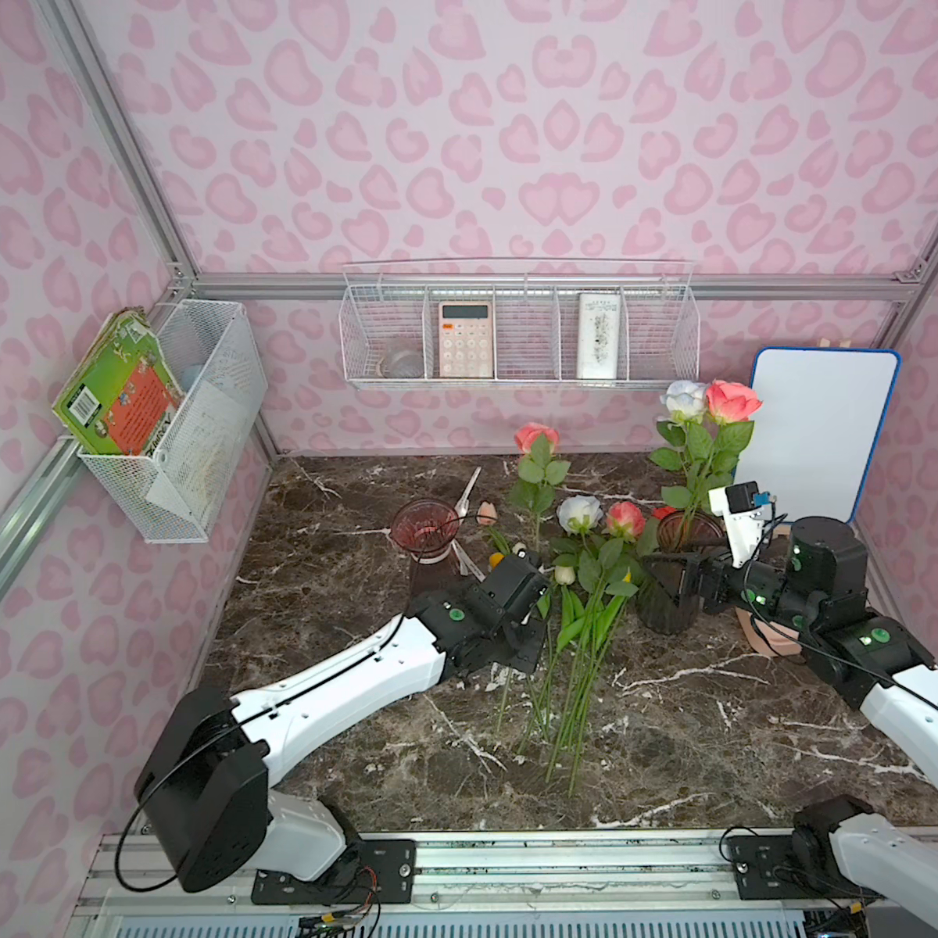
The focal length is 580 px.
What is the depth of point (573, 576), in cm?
100.5
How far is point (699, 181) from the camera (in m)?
0.876
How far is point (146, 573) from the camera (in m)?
0.900
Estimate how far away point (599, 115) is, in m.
0.810
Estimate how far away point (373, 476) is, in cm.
120.6
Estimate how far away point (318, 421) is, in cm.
121.0
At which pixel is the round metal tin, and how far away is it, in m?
(402, 364), 0.950 m
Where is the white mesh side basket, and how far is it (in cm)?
(178, 490), 73.7 cm
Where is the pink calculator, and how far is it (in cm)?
(465, 328), 95.5 cm
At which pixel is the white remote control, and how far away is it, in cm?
(598, 314), 93.7 cm
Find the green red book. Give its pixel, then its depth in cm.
(128, 393), 74.3 cm
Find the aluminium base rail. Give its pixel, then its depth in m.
(470, 882), 0.748 m
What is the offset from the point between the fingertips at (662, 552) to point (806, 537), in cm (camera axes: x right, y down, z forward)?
10.0, -3.0, -16.8
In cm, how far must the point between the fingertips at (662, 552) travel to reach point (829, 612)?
21.4
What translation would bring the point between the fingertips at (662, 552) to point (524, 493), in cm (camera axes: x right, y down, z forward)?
-17.2, -7.6, 18.5
